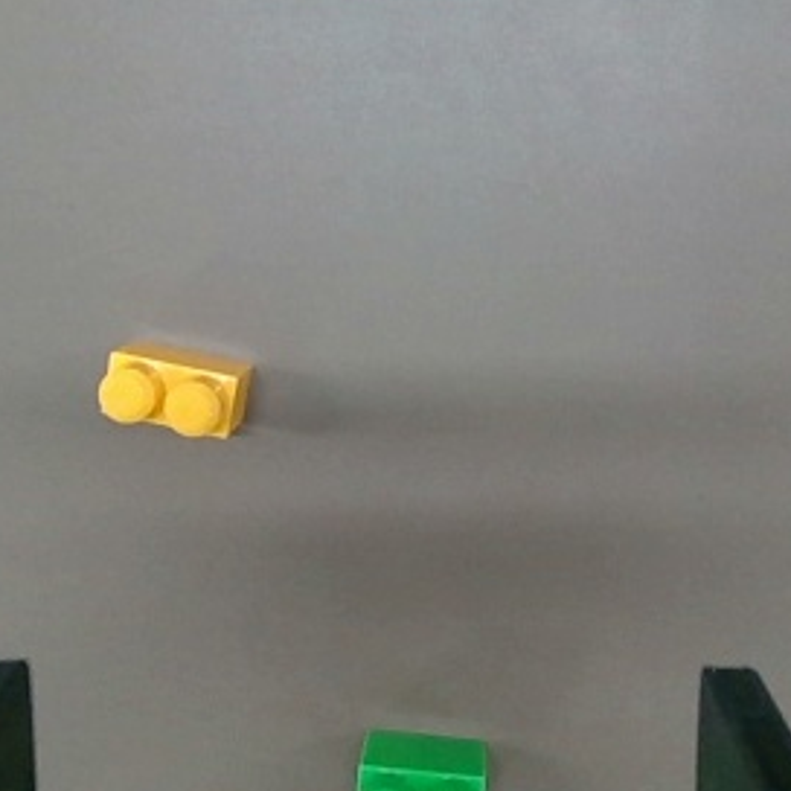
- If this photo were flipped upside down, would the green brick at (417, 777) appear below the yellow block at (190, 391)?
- no
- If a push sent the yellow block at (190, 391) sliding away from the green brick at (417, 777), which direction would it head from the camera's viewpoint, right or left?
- left
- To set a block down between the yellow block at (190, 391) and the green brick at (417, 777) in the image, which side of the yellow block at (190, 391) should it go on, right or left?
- right
